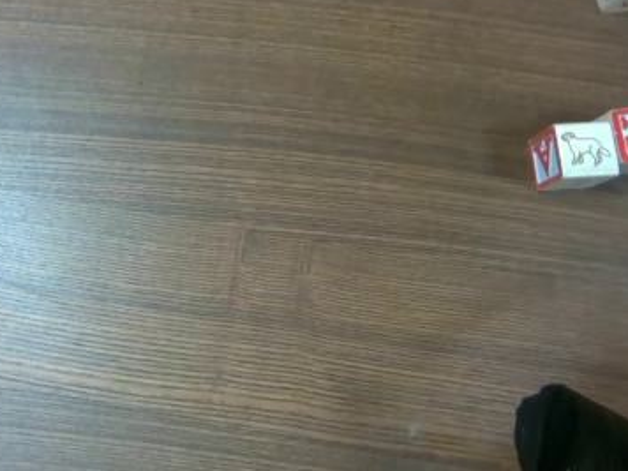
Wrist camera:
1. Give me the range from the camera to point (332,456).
Looks like 0.299 metres.
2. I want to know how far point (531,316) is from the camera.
Around 0.321 metres.
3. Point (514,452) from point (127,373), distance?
Somewhere around 0.204 metres.
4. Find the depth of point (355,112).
It's about 0.331 metres away.
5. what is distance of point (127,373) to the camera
That's 0.295 metres.
